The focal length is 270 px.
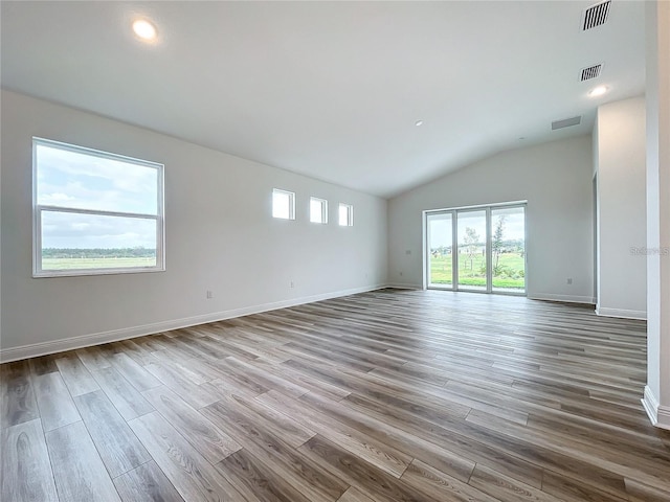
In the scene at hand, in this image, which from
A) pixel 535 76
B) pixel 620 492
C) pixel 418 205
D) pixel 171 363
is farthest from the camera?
pixel 418 205

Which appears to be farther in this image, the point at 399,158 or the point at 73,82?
the point at 399,158

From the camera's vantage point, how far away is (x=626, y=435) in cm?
155

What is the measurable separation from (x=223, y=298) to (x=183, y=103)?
2.84 metres

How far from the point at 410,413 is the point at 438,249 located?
6.45 metres

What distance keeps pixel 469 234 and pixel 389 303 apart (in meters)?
3.15

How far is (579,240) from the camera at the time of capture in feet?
18.4

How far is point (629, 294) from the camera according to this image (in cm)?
421

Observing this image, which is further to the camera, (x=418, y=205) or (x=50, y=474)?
(x=418, y=205)

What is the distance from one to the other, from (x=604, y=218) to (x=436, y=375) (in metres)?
4.26

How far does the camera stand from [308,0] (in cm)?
229

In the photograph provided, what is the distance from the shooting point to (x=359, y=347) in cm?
309

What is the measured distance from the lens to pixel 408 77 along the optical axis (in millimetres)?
3369

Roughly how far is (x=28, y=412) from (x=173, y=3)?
3.18m

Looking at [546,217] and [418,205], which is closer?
[546,217]

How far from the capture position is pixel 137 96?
3057mm

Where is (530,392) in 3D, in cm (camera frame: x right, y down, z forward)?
(145, 106, 204)

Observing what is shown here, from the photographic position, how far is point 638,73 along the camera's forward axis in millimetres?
3594

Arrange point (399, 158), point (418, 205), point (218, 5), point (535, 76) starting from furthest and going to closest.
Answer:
1. point (418, 205)
2. point (399, 158)
3. point (535, 76)
4. point (218, 5)

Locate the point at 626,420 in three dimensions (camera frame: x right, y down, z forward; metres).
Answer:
(1.79, 1.05, 1.68)

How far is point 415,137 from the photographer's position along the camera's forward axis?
16.4 ft

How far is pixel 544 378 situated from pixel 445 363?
77 cm

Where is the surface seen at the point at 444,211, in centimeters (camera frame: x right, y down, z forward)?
(302, -108, 754)
